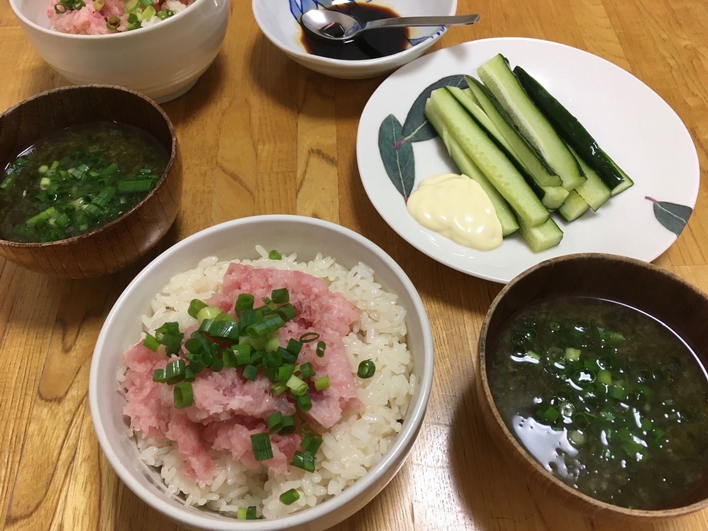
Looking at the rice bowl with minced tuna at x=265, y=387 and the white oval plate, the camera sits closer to the rice bowl with minced tuna.
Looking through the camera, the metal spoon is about 51.1 centimeters away.
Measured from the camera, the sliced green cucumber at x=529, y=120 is 45.0 centimeters away.
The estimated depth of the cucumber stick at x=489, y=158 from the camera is 43.5 centimeters.
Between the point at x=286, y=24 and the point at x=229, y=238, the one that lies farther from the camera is the point at x=286, y=24.
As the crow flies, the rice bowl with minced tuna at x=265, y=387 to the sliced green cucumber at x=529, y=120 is 25.1 centimeters.
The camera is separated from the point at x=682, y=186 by 41.3 centimeters.
